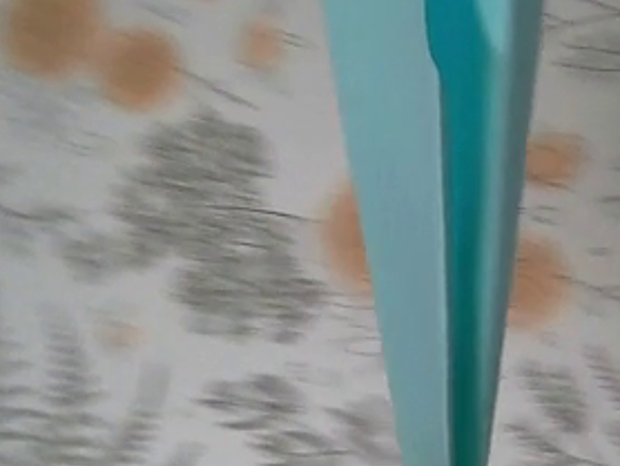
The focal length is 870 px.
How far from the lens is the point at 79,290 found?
0.992 feet

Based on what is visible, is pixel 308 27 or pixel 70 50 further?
pixel 70 50

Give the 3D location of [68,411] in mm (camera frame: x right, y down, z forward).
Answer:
(-78, 58, 293)

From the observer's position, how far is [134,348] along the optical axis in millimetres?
290

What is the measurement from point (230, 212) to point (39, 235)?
2.76 inches

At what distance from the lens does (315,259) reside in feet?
0.908

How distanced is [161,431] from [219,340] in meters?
0.034

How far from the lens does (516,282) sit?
254 mm

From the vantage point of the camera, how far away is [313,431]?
26.3 cm

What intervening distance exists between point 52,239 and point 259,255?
2.98 inches

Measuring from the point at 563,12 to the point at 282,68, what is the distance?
3.65 inches

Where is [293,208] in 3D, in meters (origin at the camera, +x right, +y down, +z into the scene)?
(-0.005, -0.007, 0.283)

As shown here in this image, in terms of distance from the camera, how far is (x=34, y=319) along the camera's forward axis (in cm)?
30.5

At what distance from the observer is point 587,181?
25.3 centimetres

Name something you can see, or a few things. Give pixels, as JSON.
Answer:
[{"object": "folded paper", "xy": [382, 108]}]

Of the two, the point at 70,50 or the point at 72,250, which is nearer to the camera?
the point at 72,250

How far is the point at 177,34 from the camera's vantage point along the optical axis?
31.4 cm

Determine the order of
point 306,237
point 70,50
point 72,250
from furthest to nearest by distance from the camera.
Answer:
point 70,50 → point 72,250 → point 306,237
